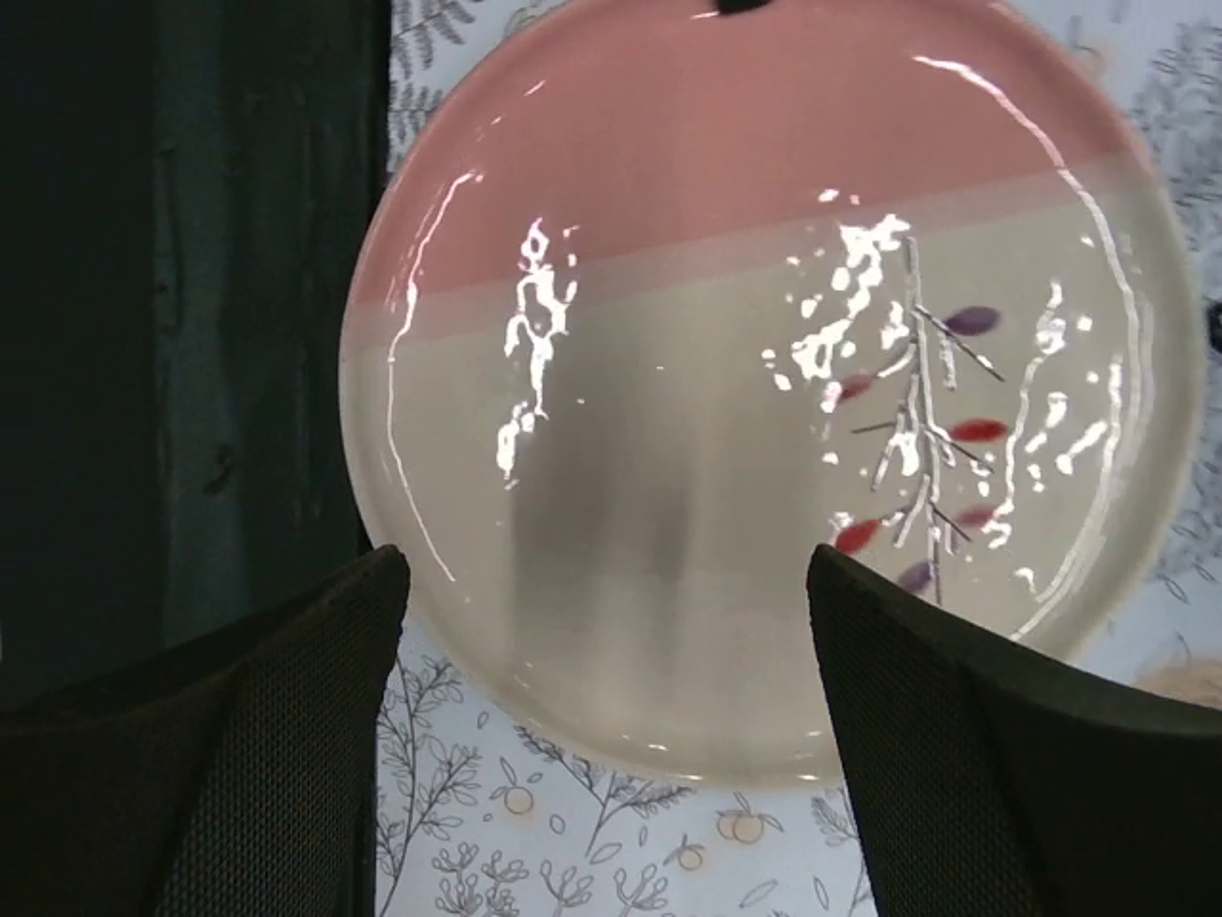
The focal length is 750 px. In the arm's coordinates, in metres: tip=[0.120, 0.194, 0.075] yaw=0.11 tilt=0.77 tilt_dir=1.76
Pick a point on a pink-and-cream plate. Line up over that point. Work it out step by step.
Pink-and-cream plate: pixel (722, 295)
Going straight down, the gripper lands at: (626, 511)
Offset right in the picture ≈ 0.027 m
Offset up in the picture ≈ 0.059 m
Picture right, in the arm's axes = (cos(yaw), sin(yaw)) = (cos(0.11), sin(0.11)) = (0.994, 0.110)
Picture up, in the arm's axes = (-sin(yaw), cos(yaw)) = (-0.110, 0.994)
Move = offset right × picture right + offset up × picture up = 0.027 × (0.994, 0.110) + 0.059 × (-0.110, 0.994) = (0.020, 0.062) m
Target = tip + move = (0.120, 0.194) + (0.020, 0.062) = (0.140, 0.256) m
Length of the move = √(0.020² + 0.062²) = 0.065 m
Already lined up (within 0.02 m)? 0.065 ≥ 0.02, so no
